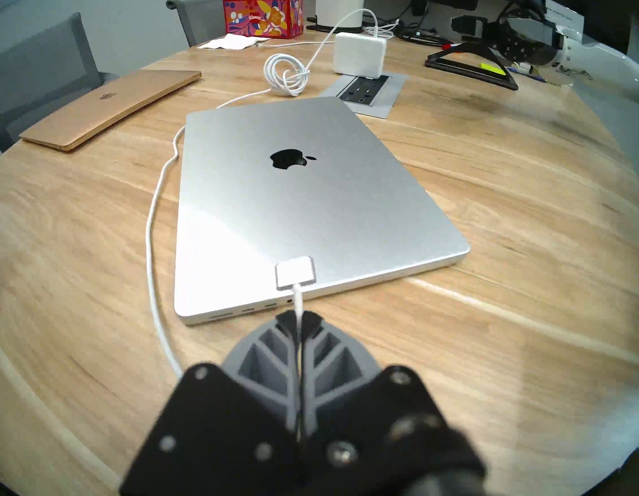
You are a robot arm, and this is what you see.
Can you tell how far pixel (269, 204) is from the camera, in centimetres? It's about 23.3cm away.
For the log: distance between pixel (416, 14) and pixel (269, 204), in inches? Approximately 45.2in.
